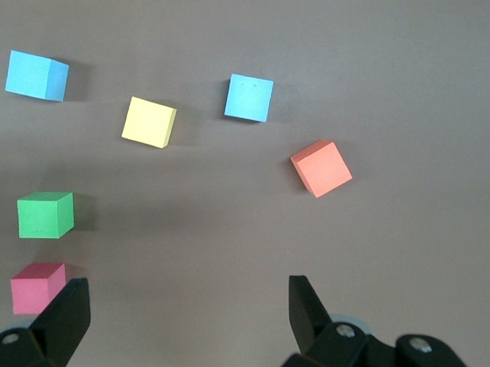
Would a robot be mistaken if it reported that the orange cube at pixel x=319, y=164 appears left of the light blue block at pixel x=35, y=76 in the camera image? Answer: yes
Were the photo printed and hung upside down on a wall, which of the green block at pixel x=45, y=210 or the light blue block at pixel x=35, y=76 would be seen nearer the ceiling? Answer: the green block
Cropping slivers off the image's upper edge, which object is lost sooner, the light blue block at pixel x=35, y=76 or the green block at pixel x=45, y=210? Answer: the light blue block
Would cropping away the left half of this picture keep the orange cube at pixel x=319, y=164 in view? Answer: yes
Sorting detections by x ascending, would the green block at pixel x=45, y=210 come after or before an object sitting exactly at the image centre? Answer: before
